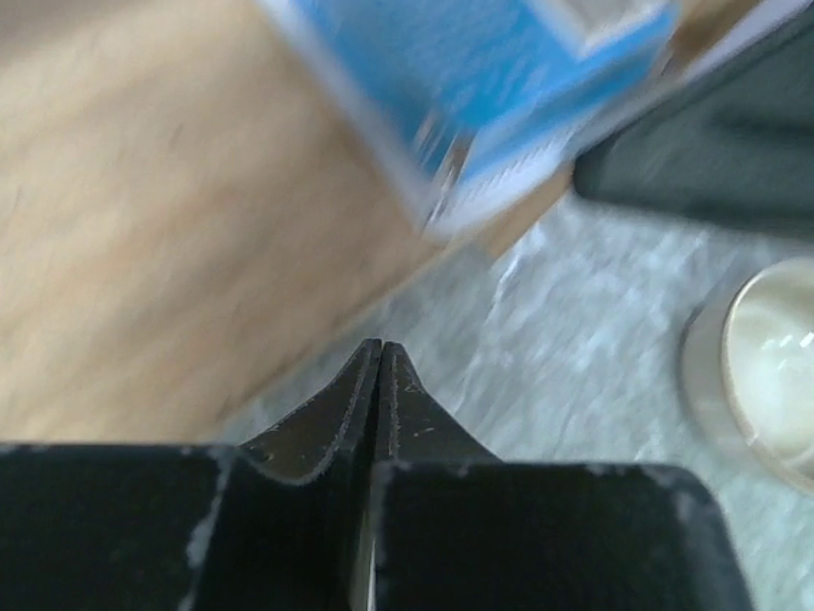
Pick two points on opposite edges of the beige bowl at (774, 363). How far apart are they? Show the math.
Real size ~ 12.9 cm
Edge pixels: (775, 265), (775, 473)
Apparent size = 473 - 265 = 208 px
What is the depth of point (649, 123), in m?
0.14
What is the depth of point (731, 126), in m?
0.14
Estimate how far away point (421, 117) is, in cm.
13.6
